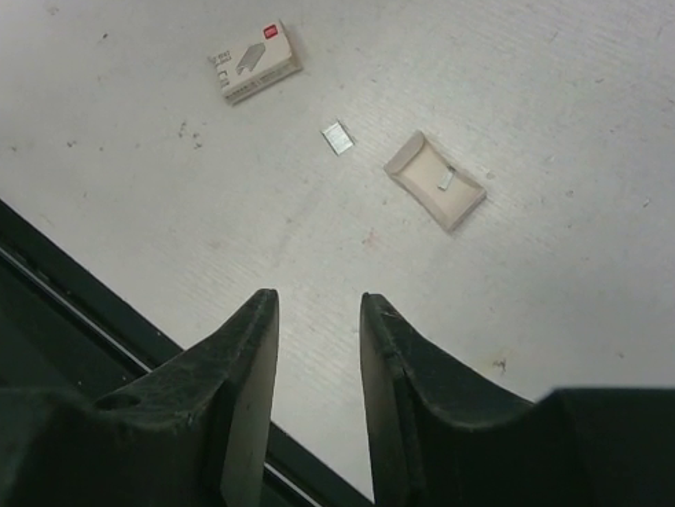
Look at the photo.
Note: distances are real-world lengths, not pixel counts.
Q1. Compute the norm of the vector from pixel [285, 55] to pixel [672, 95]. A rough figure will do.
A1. Roughly 8 in

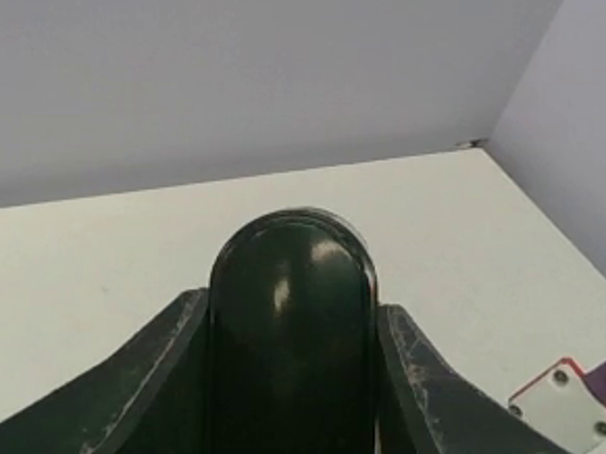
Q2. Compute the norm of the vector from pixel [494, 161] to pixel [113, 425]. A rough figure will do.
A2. Roughly 31 in

